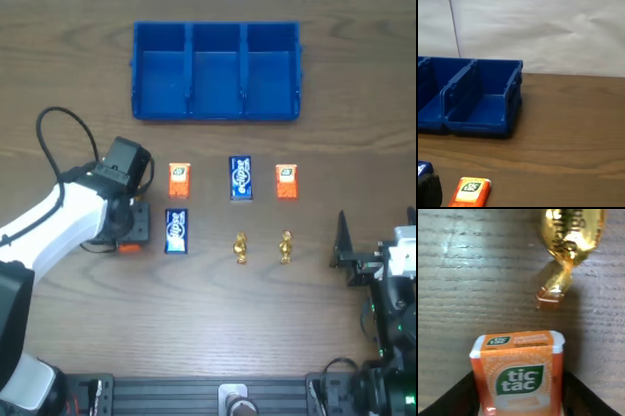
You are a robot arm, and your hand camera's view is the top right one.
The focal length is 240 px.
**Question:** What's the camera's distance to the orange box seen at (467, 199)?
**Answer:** about 27.3 cm

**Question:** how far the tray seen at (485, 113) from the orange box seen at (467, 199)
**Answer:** about 20.6 cm

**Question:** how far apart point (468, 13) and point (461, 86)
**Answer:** about 22.5 cm

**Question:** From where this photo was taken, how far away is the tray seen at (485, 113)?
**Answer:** about 45.8 cm

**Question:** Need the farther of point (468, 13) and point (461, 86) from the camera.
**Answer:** point (468, 13)

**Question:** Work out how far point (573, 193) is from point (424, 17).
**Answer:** about 51.7 cm

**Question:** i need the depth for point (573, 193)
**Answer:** about 28.8 cm

